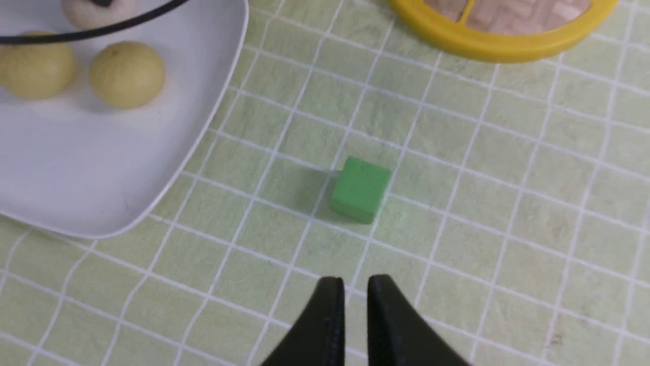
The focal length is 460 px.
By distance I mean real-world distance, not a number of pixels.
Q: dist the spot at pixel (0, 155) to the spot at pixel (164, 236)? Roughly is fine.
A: I get 148 mm.
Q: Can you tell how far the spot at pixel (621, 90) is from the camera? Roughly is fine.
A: Roughly 387 mm.
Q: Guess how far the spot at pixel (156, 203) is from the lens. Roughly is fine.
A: That's 339 mm.
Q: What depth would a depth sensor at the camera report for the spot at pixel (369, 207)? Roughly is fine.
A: Its depth is about 323 mm.
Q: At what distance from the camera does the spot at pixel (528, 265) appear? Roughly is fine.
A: Roughly 345 mm from the viewpoint.
